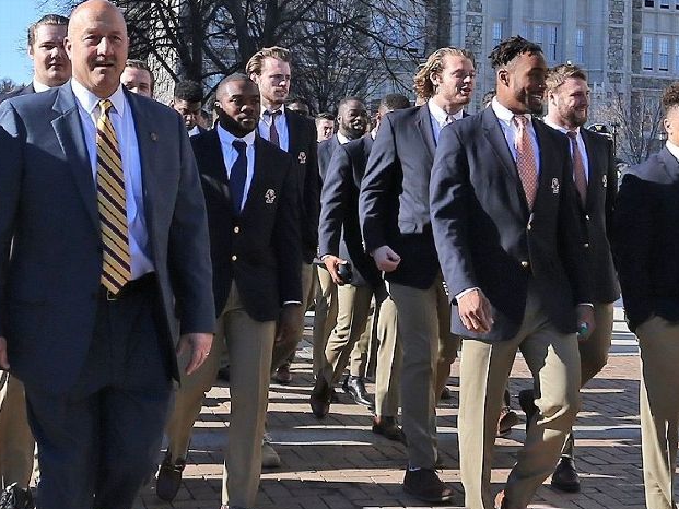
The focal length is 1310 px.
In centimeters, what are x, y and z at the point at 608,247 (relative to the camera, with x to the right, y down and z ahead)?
(151, -4, 734)

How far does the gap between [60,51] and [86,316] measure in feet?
7.36

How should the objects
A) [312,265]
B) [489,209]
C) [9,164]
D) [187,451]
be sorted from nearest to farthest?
[9,164] < [489,209] < [187,451] < [312,265]

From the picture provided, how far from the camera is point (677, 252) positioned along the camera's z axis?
19.0ft

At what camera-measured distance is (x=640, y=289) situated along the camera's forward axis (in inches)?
230

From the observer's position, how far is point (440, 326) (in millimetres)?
7571

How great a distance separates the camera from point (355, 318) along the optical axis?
9270mm

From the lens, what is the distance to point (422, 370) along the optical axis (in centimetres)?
689

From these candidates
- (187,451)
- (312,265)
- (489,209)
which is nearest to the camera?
(489,209)

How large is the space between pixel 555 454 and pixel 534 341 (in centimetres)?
48

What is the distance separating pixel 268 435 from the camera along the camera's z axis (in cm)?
822

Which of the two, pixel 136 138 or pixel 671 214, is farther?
pixel 671 214

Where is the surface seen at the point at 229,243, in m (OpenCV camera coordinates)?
(-0.51, -0.05, 6.05)

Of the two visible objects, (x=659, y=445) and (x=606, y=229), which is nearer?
(x=659, y=445)

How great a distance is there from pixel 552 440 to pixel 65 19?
2.81m

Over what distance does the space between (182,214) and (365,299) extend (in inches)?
203

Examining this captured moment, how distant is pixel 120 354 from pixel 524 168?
2274 mm

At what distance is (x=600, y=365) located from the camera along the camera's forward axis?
7348mm

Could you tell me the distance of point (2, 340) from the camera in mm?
3935

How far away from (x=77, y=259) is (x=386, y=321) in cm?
429

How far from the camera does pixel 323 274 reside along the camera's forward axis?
1054 cm

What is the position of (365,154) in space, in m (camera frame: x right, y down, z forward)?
(0.17, -0.63, 8.27)
